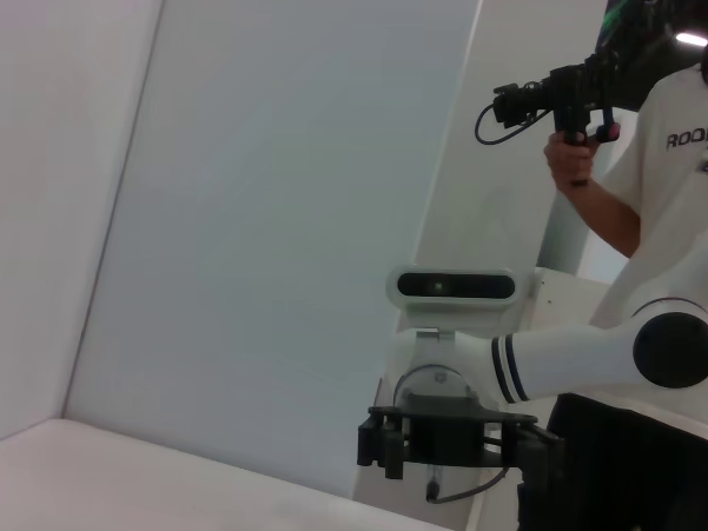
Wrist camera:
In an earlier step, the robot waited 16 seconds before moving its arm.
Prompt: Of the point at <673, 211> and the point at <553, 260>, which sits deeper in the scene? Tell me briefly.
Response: The point at <553, 260> is farther.

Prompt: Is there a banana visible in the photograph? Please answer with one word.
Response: No

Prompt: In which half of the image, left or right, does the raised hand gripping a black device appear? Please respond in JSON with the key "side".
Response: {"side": "right"}

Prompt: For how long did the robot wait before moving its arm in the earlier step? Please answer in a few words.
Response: 16 seconds

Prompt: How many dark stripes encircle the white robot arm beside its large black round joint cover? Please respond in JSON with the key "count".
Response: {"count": 2}

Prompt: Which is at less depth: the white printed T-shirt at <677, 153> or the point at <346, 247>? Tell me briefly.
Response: The point at <346, 247> is nearer.

